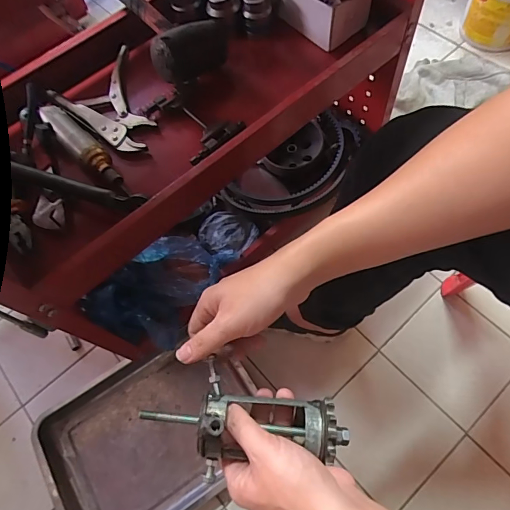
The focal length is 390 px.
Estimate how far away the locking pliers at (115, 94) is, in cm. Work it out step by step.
Edges: (47, 91), (147, 149)
Real size across the line of sight: about 17.4 cm
Apparent size = sqrt((147 - 47)^2 + (149 - 91)^2) = 116 px
Distance from the camera = focal length * real size / apparent size = 390 * 17.4 / 116 = 58.5 cm
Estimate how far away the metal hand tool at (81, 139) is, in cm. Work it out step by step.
Edges: (40, 107), (122, 182)
Real size across the line of sight: about 15.4 cm
Apparent size = sqrt((122 - 40)^2 + (182 - 107)^2) = 111 px
Distance from the camera = focal length * real size / apparent size = 390 * 15.4 / 111 = 54.1 cm
